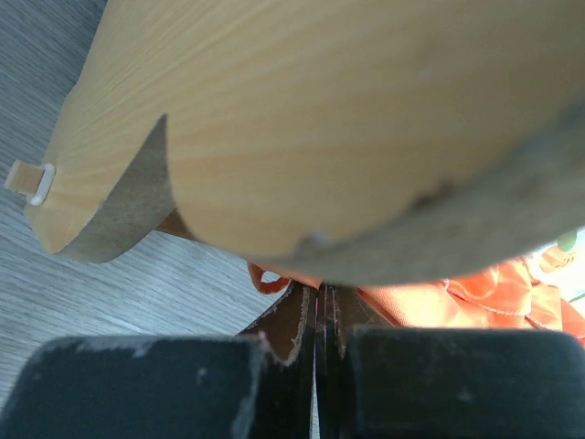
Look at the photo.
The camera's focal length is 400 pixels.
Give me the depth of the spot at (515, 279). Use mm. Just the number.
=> 275
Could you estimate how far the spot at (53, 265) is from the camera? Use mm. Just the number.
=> 216
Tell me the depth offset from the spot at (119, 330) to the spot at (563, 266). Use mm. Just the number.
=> 62
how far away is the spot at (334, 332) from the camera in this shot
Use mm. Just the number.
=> 79
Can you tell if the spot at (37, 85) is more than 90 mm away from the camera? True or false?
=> true
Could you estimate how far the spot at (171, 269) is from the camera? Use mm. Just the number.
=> 250
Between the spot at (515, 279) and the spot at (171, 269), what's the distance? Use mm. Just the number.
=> 240
